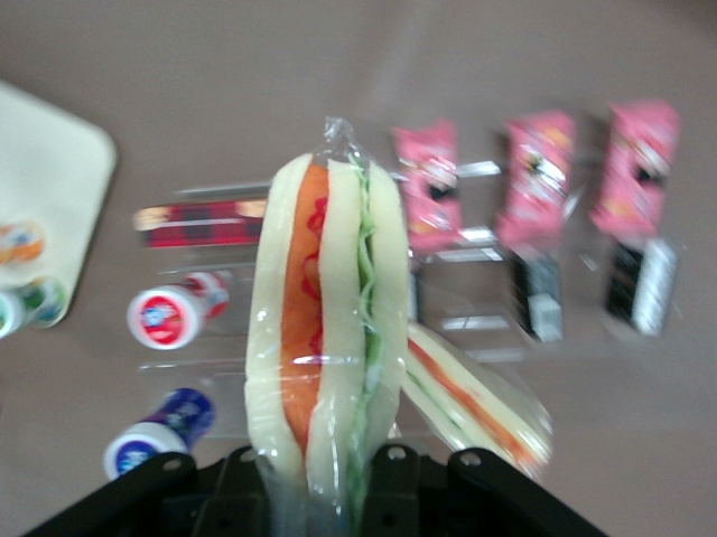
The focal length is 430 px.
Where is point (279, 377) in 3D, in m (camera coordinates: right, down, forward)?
(-0.022, 0.029, 0.116)

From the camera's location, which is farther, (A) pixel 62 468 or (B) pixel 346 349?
(A) pixel 62 468

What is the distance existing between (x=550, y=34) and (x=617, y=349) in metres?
0.373

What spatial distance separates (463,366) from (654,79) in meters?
0.390

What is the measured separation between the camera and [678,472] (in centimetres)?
54.5

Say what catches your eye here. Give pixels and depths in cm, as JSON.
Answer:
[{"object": "sandwich", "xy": [326, 337], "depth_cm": 11.9}, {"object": "tray", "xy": [45, 180], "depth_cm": 52.5}]

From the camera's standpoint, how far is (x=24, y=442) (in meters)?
0.604

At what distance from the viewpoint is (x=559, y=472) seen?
556mm

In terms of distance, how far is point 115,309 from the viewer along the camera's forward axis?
21.89 inches

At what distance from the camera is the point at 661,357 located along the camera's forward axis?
519 mm

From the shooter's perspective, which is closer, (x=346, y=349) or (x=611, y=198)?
(x=346, y=349)

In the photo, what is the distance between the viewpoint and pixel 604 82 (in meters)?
0.466

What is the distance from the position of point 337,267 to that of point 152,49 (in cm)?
50.3

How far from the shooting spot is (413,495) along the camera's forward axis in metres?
0.088

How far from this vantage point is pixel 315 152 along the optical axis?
50.1cm

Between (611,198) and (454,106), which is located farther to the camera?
(454,106)

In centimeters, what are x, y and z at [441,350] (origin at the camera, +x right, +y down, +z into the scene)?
(6.3, 6.6, 34.7)

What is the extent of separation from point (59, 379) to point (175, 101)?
0.405 m
